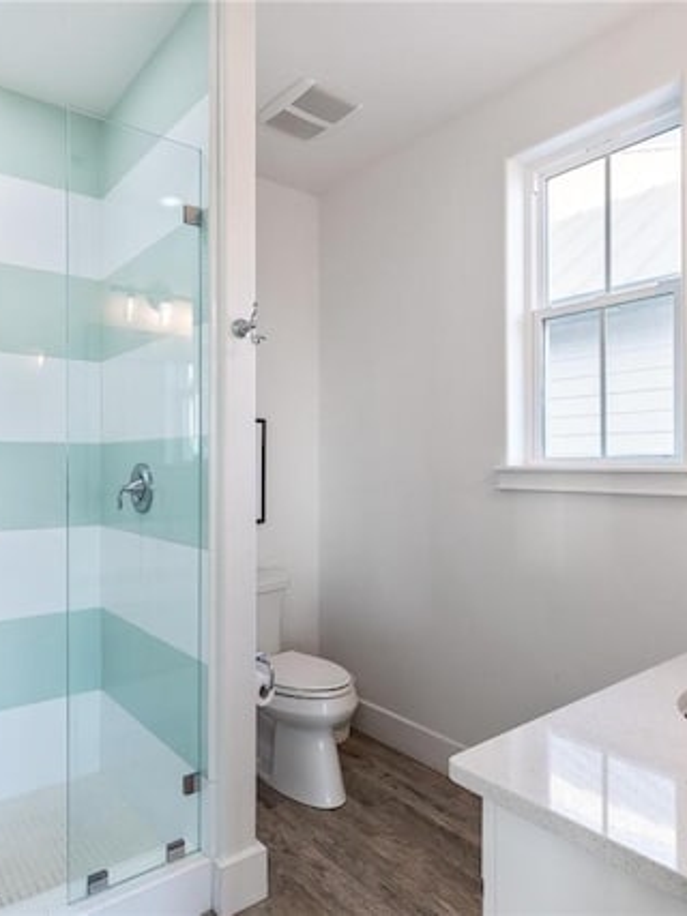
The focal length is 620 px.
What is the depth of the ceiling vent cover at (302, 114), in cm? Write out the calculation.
Edges: (259, 119), (357, 105)
Actual size ≈ 37.3 cm
Apparent size = √((357 − 259)² + (119 − 105)²) = 99 px
Depth = focal length × actual size ÷ apparent size = 620 × 37.3 ÷ 99 = 233.6 cm
